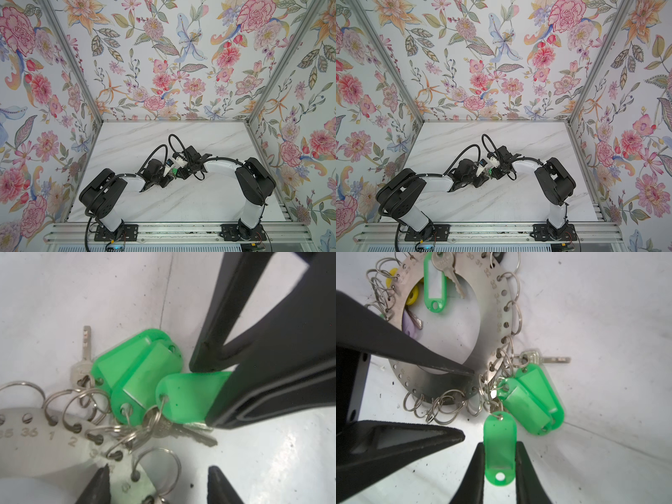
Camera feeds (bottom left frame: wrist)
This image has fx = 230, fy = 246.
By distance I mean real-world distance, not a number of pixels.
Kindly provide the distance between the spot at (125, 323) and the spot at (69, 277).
4.5 centimetres
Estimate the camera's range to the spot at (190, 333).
13.4 centimetres
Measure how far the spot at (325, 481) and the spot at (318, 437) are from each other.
2.0 centimetres
